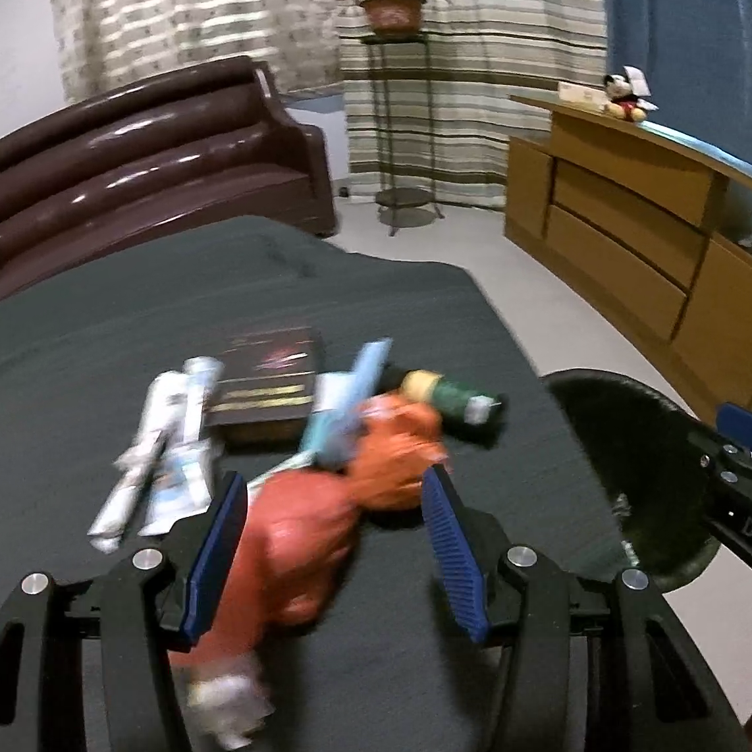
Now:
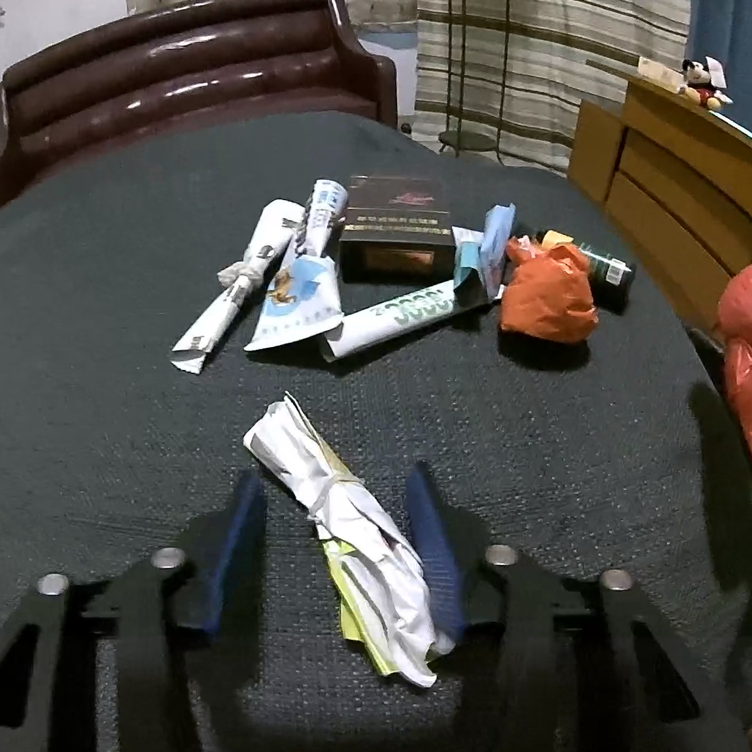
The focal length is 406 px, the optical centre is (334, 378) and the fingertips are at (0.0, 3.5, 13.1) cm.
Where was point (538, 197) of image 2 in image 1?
[424, 312]
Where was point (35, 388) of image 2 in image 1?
out of view
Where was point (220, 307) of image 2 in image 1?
[122, 493]
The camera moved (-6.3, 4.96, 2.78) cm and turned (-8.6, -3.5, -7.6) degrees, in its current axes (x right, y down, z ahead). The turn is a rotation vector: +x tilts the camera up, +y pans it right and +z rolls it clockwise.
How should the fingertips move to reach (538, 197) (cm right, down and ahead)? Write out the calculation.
Match in image 1: (424, 312)
Lens distortion: too large to triangulate
Estimated depth ≈ 24.8 cm
Right of the camera ≈ 15.0 cm
Down from the camera ≈ -13.2 cm
From the fingertips = (right, down, depth) - fingertips = (15.0, -13.2, 24.8) - (0.0, 3.5, 13.1) = (15.0, -16.7, 11.7) cm
Between the fingers? no
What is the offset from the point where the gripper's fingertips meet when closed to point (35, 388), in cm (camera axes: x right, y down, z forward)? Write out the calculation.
Match in image 1: out of view, so can't triangulate
Estimated depth ≈ 15.8 cm
Right of the camera ≈ -14.5 cm
Down from the camera ≈ 0.5 cm
From the fingertips = (right, down, depth) - fingertips = (-14.5, 0.5, 15.8) - (0.0, 3.5, 13.1) = (-14.5, -3.0, 2.7) cm
Between the fingers? no
